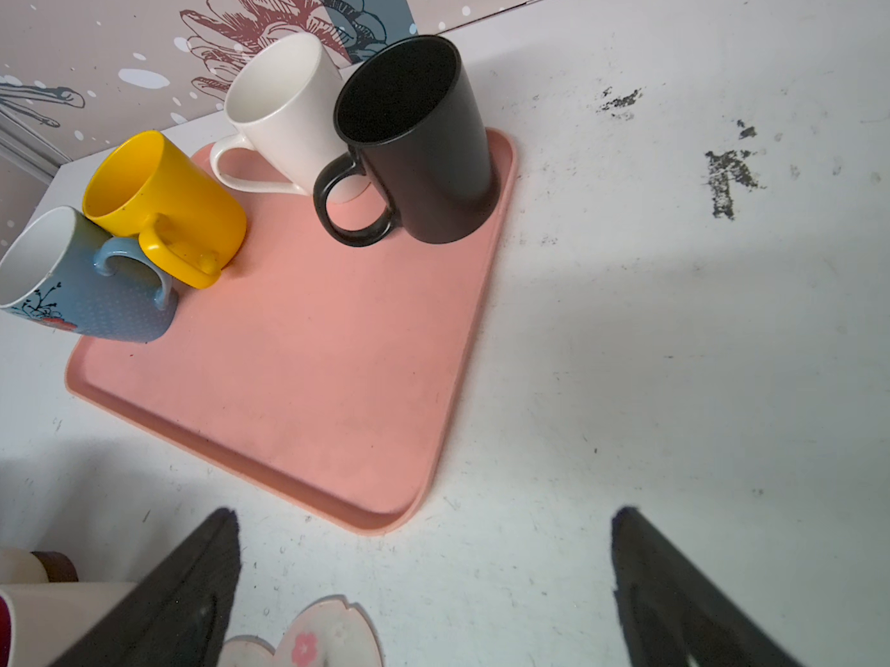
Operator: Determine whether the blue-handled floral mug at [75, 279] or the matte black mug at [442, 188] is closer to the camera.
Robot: The matte black mug.
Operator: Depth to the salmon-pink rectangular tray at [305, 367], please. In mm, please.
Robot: 307 mm.
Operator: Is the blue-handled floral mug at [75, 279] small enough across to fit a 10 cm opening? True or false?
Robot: True.
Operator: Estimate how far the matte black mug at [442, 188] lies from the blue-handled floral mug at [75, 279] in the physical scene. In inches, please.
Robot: 10.6 in.
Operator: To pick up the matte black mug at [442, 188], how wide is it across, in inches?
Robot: 4.0 in.
